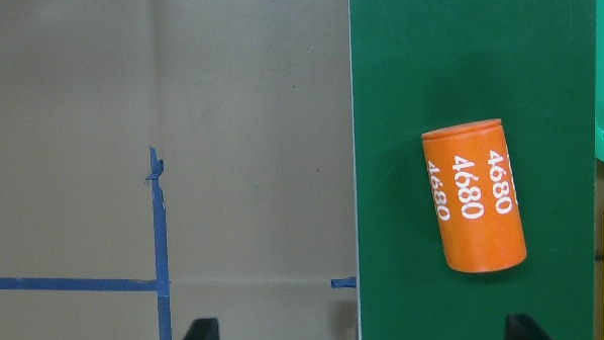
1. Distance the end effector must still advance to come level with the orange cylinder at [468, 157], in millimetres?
108 millimetres
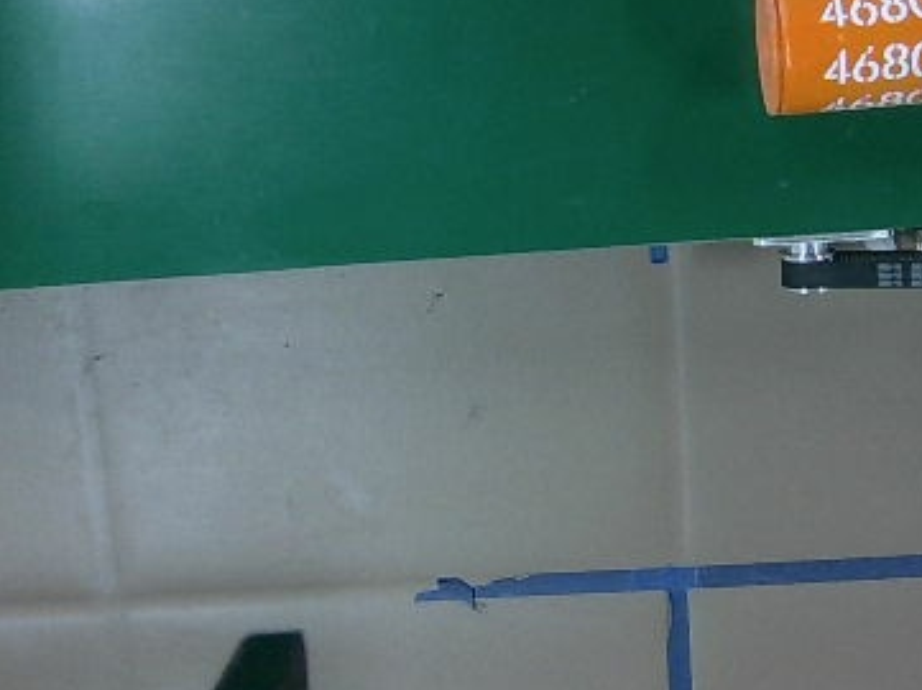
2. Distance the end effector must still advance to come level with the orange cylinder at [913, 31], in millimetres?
219 millimetres
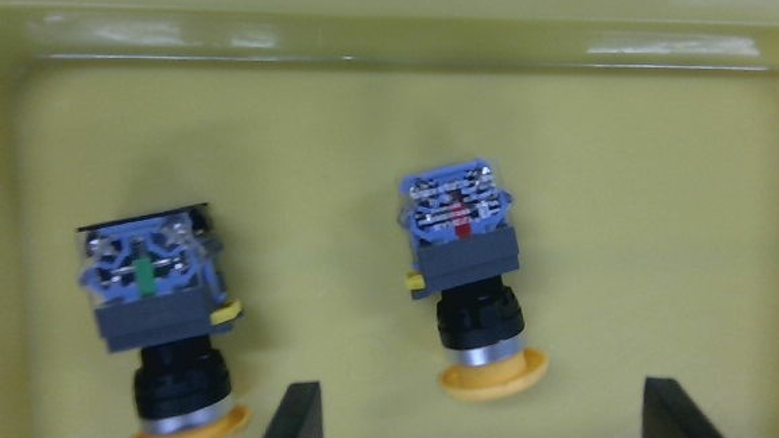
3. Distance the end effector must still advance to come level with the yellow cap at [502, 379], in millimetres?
41 millimetres
